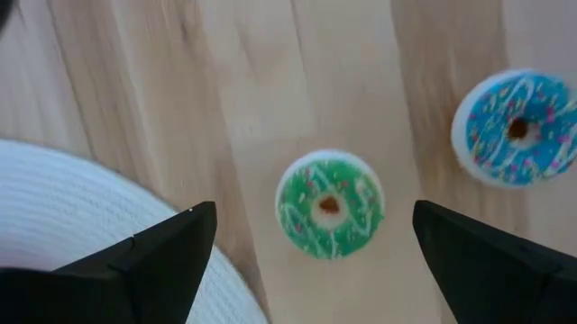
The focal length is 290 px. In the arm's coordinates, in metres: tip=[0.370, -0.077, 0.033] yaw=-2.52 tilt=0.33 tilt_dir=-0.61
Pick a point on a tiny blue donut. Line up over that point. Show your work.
Tiny blue donut: pixel (516, 128)
Going straight down, the gripper lands at: (318, 206)
Gap right in the picture ≈ 0.080 m
Gap up in the picture ≈ 0.033 m
Picture right, in the arm's axes = (cos(yaw), sin(yaw)) = (cos(-2.52), sin(-2.52)) = (-0.813, -0.582)
Picture up, in the arm's axes = (-sin(yaw), cos(yaw)) = (0.582, -0.813)
Move = gap right * picture right + gap up * picture up = 0.080 * (-0.813, -0.582) + 0.033 * (0.582, -0.813) = (-0.046, -0.073) m
Target = tip + move = (0.370, -0.077) + (-0.046, -0.073) = (0.324, -0.150) m
Length of the move = sqrt((-0.046)^2 + (-0.073)^2) = 0.086 m
Lined up already (within 0.02 m)? 0.086 >= 0.02, so no
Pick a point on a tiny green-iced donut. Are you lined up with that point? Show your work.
Tiny green-iced donut: pixel (331, 206)
Going straight down, the gripper lands at: (318, 206)
Gap right in the picture ≈ 0.006 m
Gap up in the picture ≈ 0.000 m
Picture right, in the arm's axes = (cos(yaw), sin(yaw)) = (cos(-2.52), sin(-2.52)) = (-0.813, -0.582)
Picture up, in the arm's axes = (-sin(yaw), cos(yaw)) = (0.582, -0.813)
Move = gap right * picture right + gap up * picture up = 0.006 * (-0.813, -0.582) + 0.000 * (0.582, -0.813) = (-0.005, -0.003) m
Target = tip + move = (0.370, -0.077) + (-0.005, -0.003) = (0.365, -0.080) m
Length of the move = sqrt((-0.005)^2 + (-0.003)^2) = 0.006 m
Lined up (within 0.02 m)? 0.006 < 0.02, so yes
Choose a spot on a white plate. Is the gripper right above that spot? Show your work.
White plate: pixel (73, 216)
Going straight down, the gripper lands at: (318, 206)
Gap right in the picture ≈ -0.134 m
Gap up in the picture ≈ -0.011 m
Picture right, in the arm's axes = (cos(yaw), sin(yaw)) = (cos(-2.52), sin(-2.52)) = (-0.813, -0.582)
Picture up, in the arm's axes = (-sin(yaw), cos(yaw)) = (0.582, -0.813)
Move = gap right * picture right + gap up * picture up = -0.134 * (-0.813, -0.582) + (-0.011) * (0.582, -0.813) = (0.103, 0.087) m
Target = tip + move = (0.370, -0.077) + (0.103, 0.087) = (0.473, 0.010) m
Length of the move = sqrt(0.103^2 + 0.087^2) = 0.135 m
Lined up (within 0.02 m)? 0.135 >= 0.02, so no
